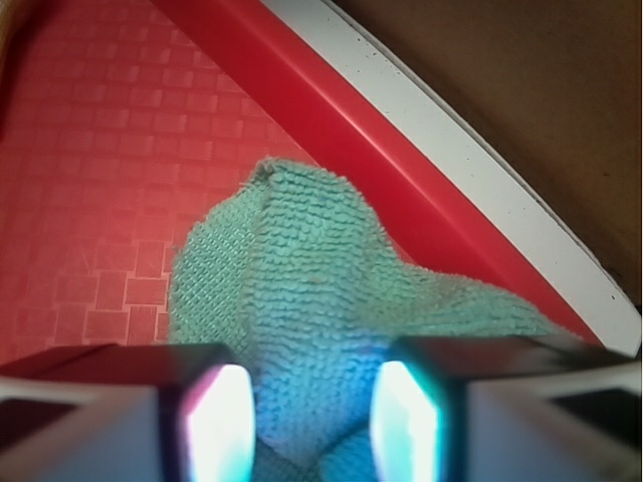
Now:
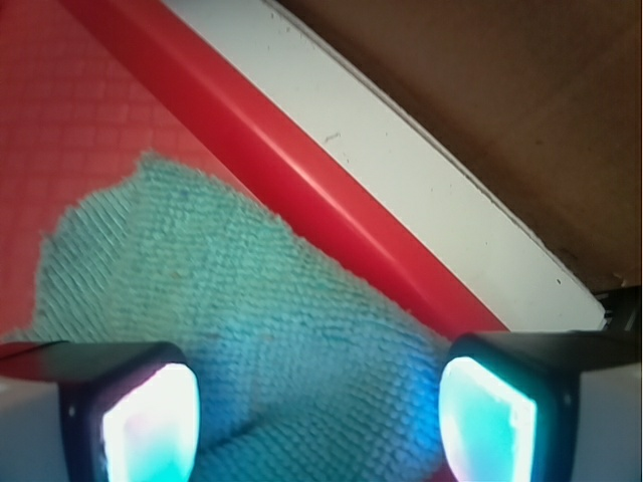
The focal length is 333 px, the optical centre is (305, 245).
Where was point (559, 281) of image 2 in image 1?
[613, 297]
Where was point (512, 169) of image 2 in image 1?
[579, 195]
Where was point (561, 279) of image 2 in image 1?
[614, 295]
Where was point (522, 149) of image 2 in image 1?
[591, 178]
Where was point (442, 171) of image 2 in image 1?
[516, 194]
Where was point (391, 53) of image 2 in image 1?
[475, 84]
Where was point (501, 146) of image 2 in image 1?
[572, 174]
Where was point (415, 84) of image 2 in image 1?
[495, 114]
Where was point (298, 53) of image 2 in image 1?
[385, 77]
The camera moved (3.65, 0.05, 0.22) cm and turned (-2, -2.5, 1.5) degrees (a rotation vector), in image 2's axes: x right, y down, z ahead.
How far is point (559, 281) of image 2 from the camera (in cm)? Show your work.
Same point in image 1: (613, 297)
Lens distortion: too large to triangulate
Depth ≈ 11.4 cm
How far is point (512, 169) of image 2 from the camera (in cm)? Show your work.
Same point in image 1: (579, 195)
Lens distortion: too large to triangulate
Depth ≈ 10.9 cm
